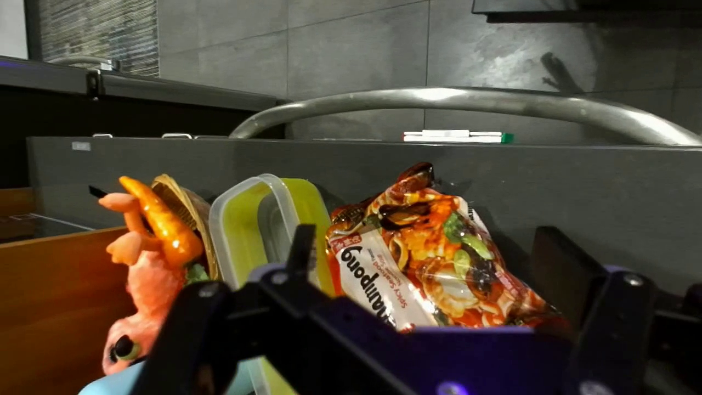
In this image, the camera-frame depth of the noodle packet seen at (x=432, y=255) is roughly 28.4 cm.
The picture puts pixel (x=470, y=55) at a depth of 117.4 cm.
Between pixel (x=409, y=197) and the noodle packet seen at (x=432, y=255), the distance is 4.6 cm.
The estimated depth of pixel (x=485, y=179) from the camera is 31.6 cm.
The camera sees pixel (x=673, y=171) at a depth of 24.7 cm.
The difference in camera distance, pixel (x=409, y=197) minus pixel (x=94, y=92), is -74.3 cm.
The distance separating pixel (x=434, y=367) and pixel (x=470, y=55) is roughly 123.3 cm.
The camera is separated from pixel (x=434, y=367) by 7.4 cm.
